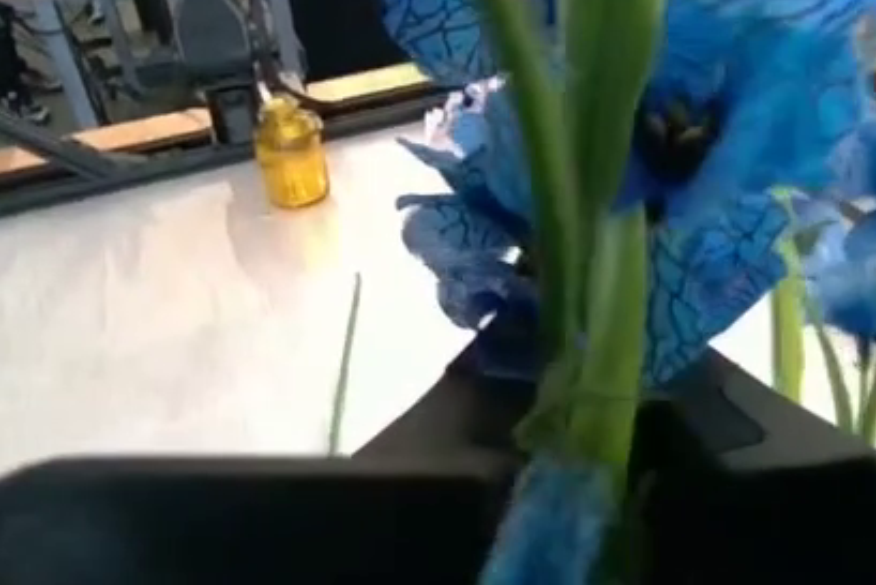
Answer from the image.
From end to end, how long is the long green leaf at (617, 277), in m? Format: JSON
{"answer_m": 0.026}
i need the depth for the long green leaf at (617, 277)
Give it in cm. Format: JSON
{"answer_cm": 7.4}
